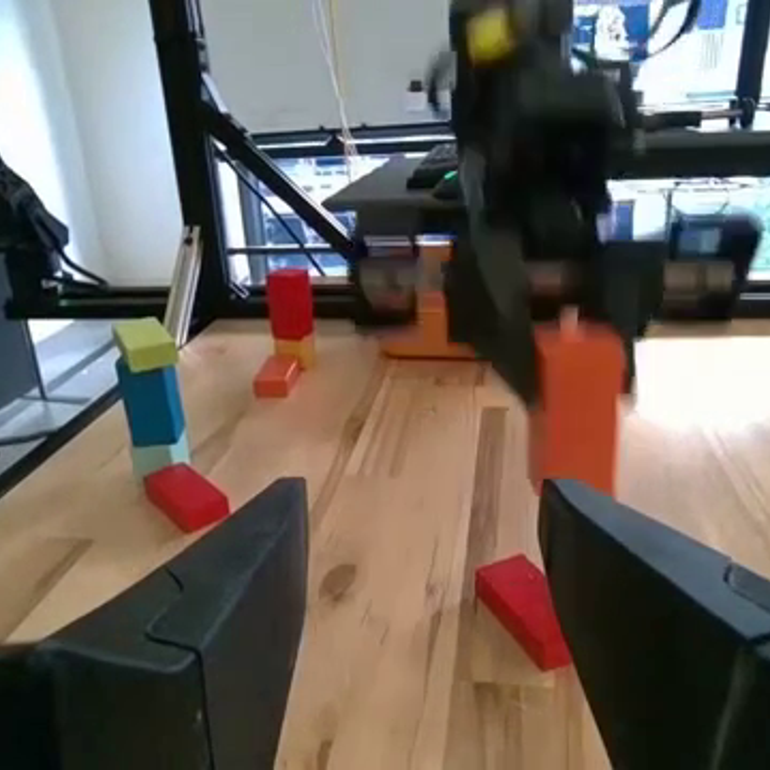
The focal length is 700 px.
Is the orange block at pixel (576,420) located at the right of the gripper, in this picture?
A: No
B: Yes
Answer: B
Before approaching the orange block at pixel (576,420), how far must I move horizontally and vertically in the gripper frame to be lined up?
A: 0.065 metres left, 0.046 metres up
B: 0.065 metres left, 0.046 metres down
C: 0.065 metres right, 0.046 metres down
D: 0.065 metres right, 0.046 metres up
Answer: C
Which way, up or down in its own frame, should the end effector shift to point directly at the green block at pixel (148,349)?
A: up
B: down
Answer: B
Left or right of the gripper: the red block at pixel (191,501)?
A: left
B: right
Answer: A
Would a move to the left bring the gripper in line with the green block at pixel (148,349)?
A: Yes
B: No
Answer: A
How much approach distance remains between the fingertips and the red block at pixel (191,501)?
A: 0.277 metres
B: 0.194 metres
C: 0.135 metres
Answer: A
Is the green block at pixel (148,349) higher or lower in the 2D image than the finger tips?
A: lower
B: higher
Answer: B
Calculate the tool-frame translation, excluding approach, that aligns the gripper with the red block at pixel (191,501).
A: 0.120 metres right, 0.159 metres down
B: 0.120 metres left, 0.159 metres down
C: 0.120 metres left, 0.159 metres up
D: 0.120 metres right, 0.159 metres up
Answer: B
